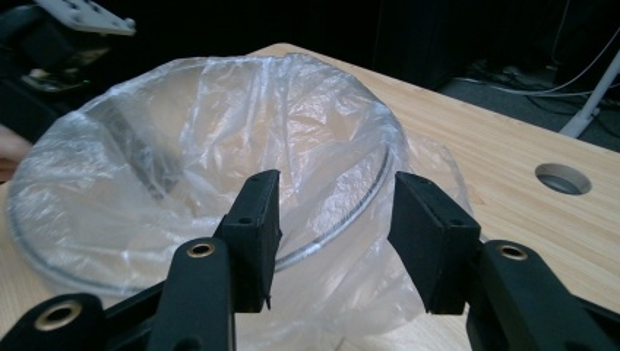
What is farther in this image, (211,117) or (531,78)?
(531,78)

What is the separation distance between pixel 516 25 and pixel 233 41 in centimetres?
149.0

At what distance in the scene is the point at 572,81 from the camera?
1.58 meters

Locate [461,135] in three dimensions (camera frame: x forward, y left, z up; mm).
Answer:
(399, -192, 52)

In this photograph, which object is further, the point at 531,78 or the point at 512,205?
the point at 531,78

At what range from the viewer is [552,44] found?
5.229 ft

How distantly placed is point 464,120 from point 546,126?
142.1 cm

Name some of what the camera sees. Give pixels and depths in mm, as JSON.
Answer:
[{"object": "bag", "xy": [220, 110], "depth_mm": 209}]

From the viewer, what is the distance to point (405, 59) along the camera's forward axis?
149.3 centimetres

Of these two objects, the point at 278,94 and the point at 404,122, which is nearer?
the point at 278,94

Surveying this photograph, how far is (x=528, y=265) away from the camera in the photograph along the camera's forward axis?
61 mm

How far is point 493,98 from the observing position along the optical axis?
1.70 m

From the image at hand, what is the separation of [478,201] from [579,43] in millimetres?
1748

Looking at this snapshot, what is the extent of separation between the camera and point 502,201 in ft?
1.03

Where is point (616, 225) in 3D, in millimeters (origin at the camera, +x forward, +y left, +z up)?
(284, -277, -45)

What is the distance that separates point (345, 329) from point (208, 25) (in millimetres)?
1287

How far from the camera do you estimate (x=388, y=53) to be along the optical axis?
1.50 m

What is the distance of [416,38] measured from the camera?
1418 millimetres
